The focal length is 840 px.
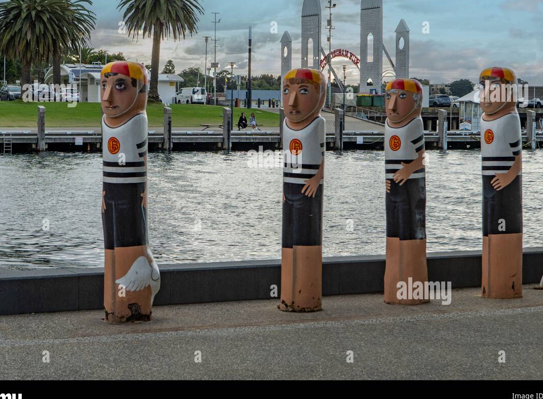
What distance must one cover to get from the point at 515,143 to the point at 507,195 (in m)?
0.61

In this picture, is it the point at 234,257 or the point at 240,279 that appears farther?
the point at 234,257

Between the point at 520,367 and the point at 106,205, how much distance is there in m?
4.08

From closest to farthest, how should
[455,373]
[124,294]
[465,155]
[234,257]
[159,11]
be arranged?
[455,373]
[124,294]
[234,257]
[465,155]
[159,11]

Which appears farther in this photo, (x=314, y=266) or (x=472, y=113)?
(x=472, y=113)

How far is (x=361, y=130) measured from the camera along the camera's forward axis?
69.6 m

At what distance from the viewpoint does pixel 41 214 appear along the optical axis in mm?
26165

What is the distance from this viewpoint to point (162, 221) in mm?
24872

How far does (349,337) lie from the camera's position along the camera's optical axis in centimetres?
753

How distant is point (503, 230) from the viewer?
9468 millimetres

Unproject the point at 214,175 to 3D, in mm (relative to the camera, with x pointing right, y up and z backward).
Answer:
(-2716, 1113, -39902)

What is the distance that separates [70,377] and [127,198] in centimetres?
230

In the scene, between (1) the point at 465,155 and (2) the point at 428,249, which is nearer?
(2) the point at 428,249

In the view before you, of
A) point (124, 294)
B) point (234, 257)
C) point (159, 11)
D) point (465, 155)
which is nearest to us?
point (124, 294)

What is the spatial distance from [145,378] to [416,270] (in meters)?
3.87

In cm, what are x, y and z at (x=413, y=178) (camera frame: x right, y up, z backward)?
(153, 23, -912)

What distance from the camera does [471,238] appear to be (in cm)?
2196

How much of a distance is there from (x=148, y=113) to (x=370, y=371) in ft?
219

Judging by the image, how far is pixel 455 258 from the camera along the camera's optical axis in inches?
397

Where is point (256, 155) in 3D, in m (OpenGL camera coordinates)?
(-0.99, 2.85, -54.33)

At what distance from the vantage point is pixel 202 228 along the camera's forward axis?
23699mm

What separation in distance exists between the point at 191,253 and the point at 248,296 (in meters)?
9.55

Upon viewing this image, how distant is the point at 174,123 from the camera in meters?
71.9
